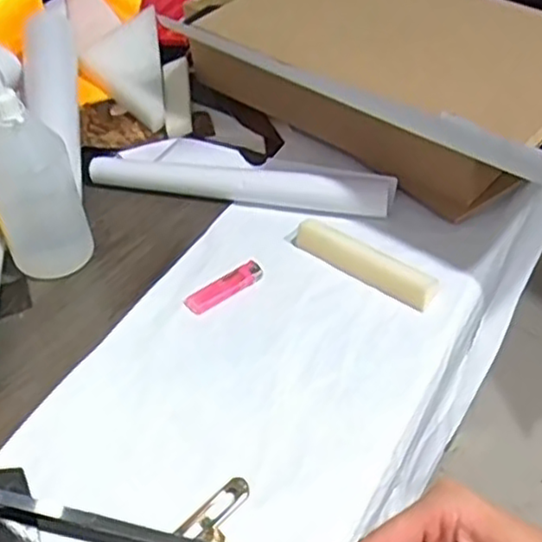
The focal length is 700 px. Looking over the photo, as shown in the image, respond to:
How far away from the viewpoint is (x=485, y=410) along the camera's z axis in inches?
54.79

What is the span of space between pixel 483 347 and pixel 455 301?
0.079 metres

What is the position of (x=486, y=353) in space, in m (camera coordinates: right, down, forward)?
(0.215, 0.083, 0.681)

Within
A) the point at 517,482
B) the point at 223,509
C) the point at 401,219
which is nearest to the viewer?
the point at 223,509

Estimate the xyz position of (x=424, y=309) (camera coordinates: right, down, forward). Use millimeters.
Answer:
(140, 35, 626)

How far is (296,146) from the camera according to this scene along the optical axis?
82.3 centimetres

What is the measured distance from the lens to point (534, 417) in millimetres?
1379

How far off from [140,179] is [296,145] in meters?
0.185

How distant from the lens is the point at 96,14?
0.970 m

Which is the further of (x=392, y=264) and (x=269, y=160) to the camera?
(x=269, y=160)

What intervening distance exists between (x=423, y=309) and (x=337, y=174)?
0.192 m

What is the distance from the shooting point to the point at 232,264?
2.265 ft

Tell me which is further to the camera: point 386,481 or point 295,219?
point 295,219

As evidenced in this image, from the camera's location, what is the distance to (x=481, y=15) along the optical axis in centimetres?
78.2

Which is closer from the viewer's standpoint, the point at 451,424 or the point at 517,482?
the point at 451,424

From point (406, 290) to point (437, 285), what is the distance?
30 mm

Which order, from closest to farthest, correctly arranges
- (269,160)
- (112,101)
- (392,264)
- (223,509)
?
(223,509), (392,264), (269,160), (112,101)

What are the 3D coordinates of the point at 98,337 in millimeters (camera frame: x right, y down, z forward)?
(-153, 60, 626)

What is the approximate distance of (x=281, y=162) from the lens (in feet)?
2.553

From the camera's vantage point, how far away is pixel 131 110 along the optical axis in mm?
868

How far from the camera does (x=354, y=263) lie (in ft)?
2.153

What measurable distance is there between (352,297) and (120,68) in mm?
444

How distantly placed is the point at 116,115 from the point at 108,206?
177 millimetres
